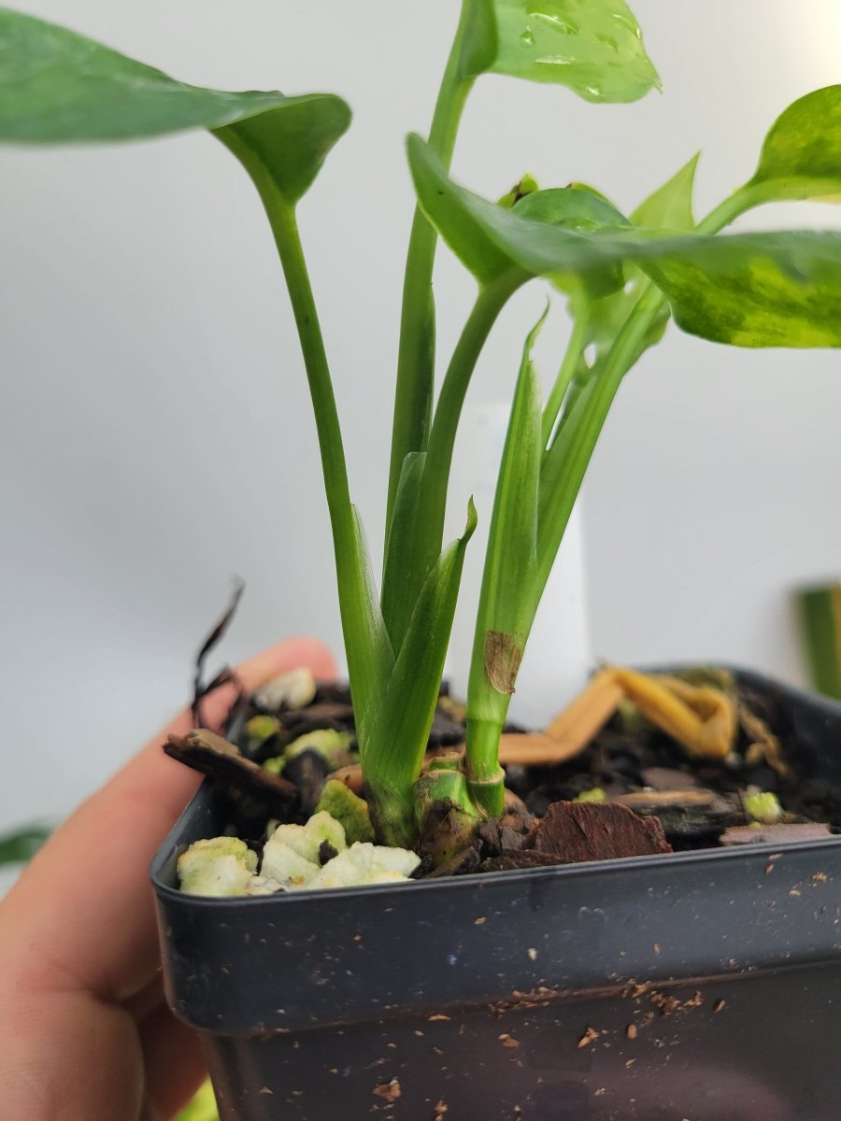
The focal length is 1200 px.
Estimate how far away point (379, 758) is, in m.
0.165
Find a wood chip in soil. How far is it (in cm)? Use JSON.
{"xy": [596, 833], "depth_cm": 15.2}
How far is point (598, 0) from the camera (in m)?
0.171
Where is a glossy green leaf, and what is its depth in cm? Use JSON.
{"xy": [414, 688], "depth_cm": 16.0}
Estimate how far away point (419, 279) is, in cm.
17.4
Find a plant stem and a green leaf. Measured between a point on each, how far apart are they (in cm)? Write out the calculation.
Plant stem: at (568, 488), depth ~ 17.4 cm
Green leaf: at (508, 553), depth ~ 16.3 cm
Offset in the image plane ~ 1.4 cm
Depth offset = 17.4 - 16.3 = 1.1 cm
Distance = sqrt(offset in the image plane**2 + depth offset**2) = sqrt(1.4**2 + 1.1**2) = 1.8 cm
